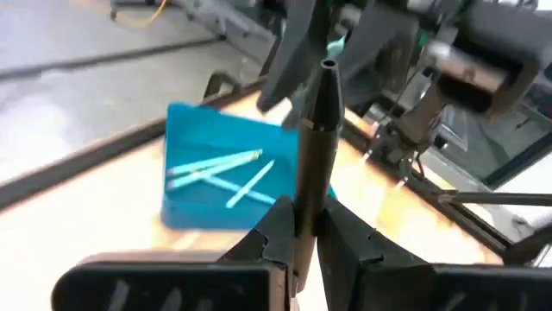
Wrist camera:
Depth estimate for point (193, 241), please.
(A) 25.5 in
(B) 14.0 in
B
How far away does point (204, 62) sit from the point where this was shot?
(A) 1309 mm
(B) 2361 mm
B
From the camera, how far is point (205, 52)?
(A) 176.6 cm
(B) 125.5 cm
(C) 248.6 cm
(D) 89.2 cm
C
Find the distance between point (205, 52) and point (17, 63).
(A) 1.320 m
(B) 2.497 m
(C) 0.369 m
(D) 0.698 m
A
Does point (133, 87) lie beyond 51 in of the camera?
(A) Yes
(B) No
A
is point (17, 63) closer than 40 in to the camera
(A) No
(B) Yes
A
